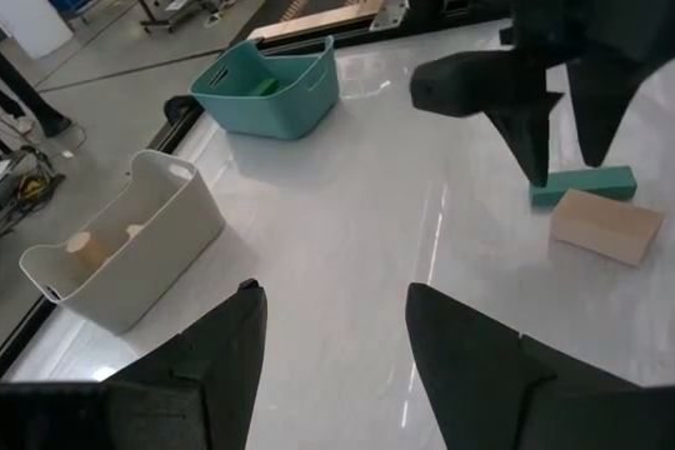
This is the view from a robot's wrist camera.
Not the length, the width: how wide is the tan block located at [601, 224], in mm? About 39mm.
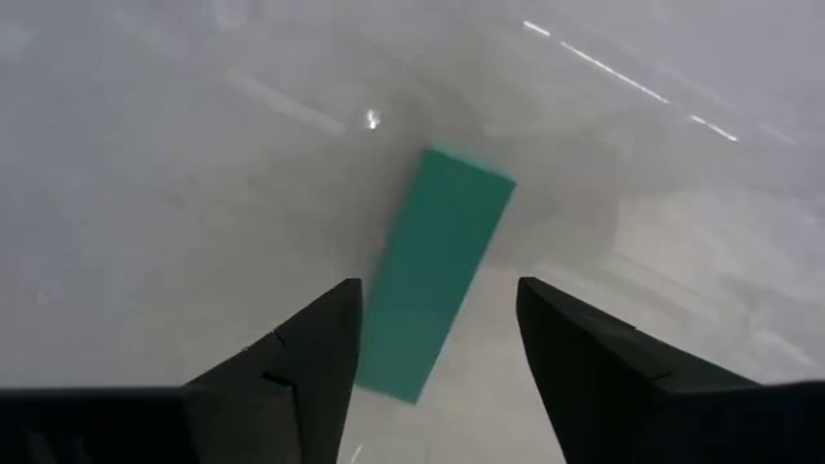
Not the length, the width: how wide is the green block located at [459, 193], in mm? About 25mm.
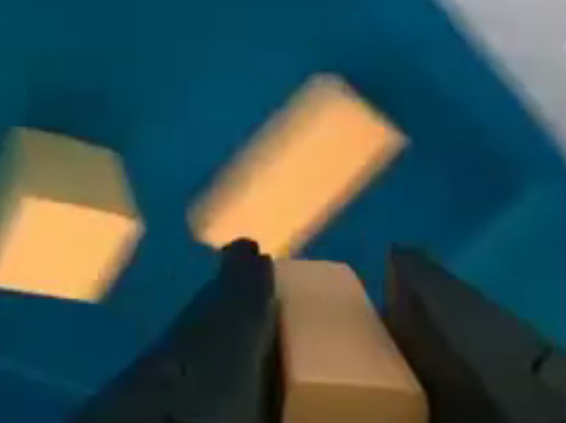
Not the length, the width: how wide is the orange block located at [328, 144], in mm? About 36mm.
